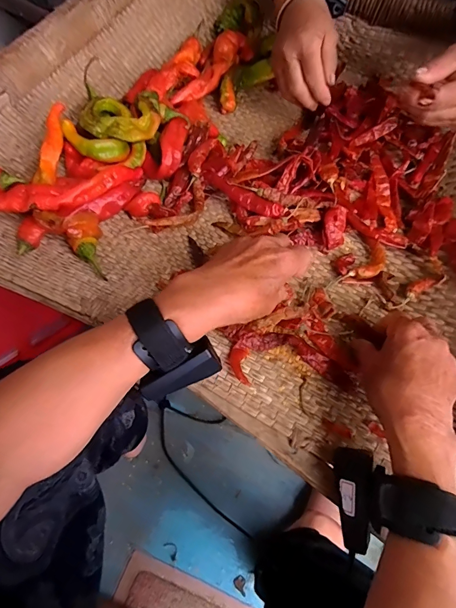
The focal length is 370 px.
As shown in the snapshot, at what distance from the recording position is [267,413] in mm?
331

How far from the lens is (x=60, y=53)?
1.364 feet

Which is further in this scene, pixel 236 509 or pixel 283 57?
pixel 236 509

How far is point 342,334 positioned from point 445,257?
0.15 m

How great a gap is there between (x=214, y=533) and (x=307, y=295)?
0.51 metres

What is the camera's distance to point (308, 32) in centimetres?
40.2

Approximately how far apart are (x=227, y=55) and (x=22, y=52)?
26.1cm

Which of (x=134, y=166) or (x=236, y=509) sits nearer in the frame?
(x=134, y=166)

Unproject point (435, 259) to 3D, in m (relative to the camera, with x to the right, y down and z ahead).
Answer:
(0.234, -0.050, 0.412)

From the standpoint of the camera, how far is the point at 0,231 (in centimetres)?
37.9

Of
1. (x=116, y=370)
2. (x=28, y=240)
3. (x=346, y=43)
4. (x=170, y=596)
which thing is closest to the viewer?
(x=116, y=370)

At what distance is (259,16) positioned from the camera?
55.9 centimetres

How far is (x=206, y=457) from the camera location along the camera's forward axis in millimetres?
703

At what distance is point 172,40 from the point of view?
51.8 cm

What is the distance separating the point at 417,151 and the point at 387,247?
157 millimetres

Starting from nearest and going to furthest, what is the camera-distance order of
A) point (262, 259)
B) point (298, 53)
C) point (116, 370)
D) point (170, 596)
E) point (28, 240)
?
point (116, 370) < point (262, 259) < point (28, 240) < point (298, 53) < point (170, 596)

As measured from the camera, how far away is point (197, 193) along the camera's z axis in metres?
0.43

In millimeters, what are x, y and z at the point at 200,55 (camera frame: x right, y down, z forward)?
(-40, -357, 525)

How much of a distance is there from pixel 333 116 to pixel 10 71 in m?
0.38

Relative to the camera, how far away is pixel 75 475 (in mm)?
316

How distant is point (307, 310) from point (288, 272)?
78 millimetres

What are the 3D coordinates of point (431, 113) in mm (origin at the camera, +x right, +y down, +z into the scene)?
(209, -195, 375)

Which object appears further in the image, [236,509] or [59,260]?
[236,509]
